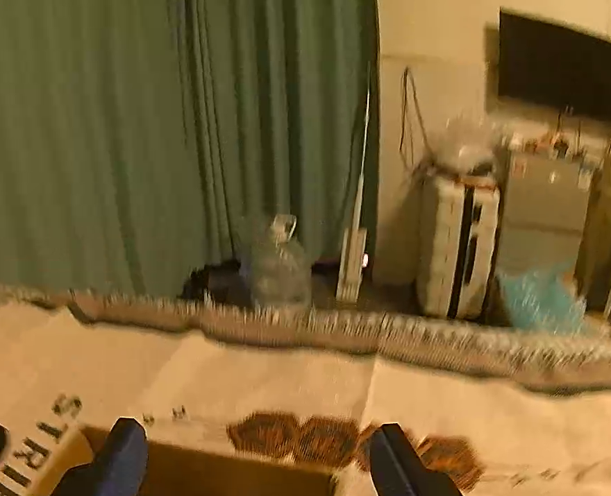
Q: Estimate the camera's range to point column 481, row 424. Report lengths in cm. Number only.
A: 41.3
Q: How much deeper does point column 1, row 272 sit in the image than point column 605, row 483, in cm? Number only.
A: 66.3
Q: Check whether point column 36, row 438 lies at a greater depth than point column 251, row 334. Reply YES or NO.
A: NO
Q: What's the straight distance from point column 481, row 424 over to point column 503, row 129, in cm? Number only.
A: 167.6
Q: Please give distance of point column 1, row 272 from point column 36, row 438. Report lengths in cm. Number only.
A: 79.7
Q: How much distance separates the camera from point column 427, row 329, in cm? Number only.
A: 57.1
